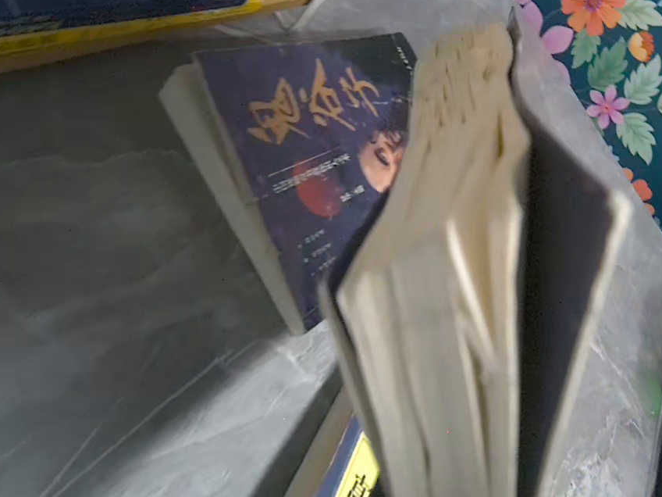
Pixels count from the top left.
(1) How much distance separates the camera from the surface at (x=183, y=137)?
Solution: 12.2 inches.
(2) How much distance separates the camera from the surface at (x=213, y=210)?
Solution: 12.1 inches.
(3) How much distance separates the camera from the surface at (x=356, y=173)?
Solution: 13.6 inches.
